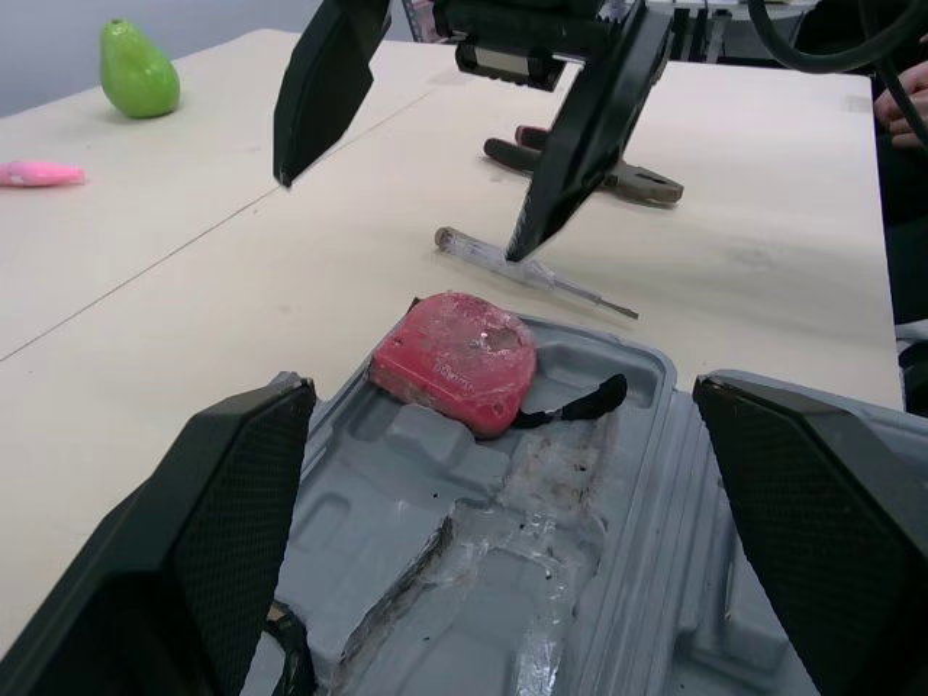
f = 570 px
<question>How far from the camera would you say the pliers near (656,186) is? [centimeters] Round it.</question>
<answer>36 cm</answer>
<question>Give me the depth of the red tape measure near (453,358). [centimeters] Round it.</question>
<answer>23 cm</answer>
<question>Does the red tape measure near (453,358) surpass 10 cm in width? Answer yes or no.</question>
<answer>No</answer>
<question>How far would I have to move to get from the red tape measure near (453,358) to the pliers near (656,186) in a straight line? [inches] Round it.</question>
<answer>8 in</answer>
